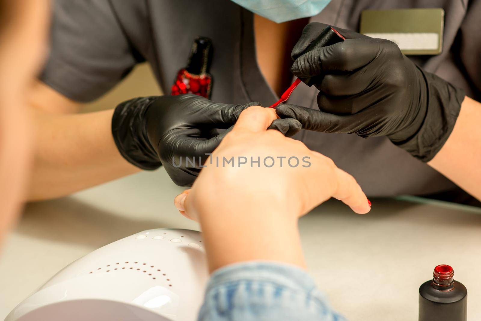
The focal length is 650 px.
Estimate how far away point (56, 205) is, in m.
0.795
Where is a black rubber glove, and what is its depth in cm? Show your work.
Location: (375, 93)
Edge pixels: (292, 57), (454, 123)
Size in pixels = √((454 - 292)² + (123 - 57)²) = 175 px
Actual size ≈ 15.5 cm
Distance = focal length · actual size / size in pixels = 650 · 15.5 / 175 = 57.6 cm
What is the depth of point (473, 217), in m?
0.707
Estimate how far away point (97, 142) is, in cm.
73.2
